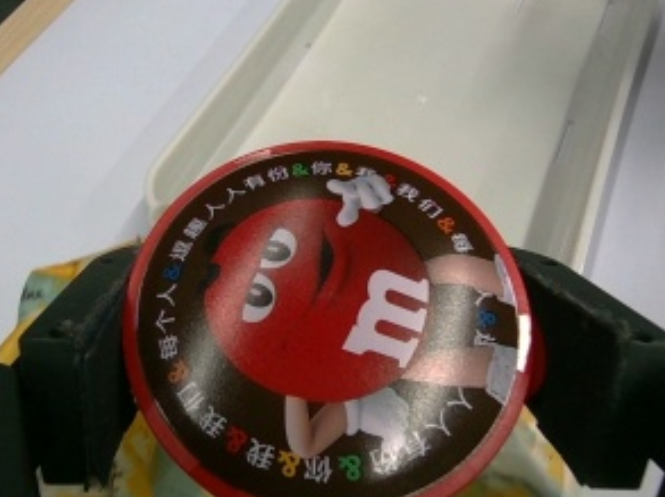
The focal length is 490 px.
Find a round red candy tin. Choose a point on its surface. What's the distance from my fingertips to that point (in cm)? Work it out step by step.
Where the fingertips would meet: pixel (319, 278), depth ≈ 11.4 cm
Round red candy tin: pixel (327, 318), depth ≈ 7.3 cm
Forward = object depth - fingertip depth = 7.3 - 11.4 = -4.1 cm
Right of the fingertips ≈ -0.2 cm
Down from the fingertips ≈ 0.3 cm
Distance = sqrt(forward^2 + right^2 + down^2) = sqrt((-4.1)^2 + (-0.2)^2 + 0.3^2) = 4.1 cm
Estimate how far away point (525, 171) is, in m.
0.283
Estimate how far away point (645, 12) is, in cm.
27.9
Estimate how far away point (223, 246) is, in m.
0.077
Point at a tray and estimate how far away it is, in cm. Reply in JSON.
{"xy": [461, 69], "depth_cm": 32.2}
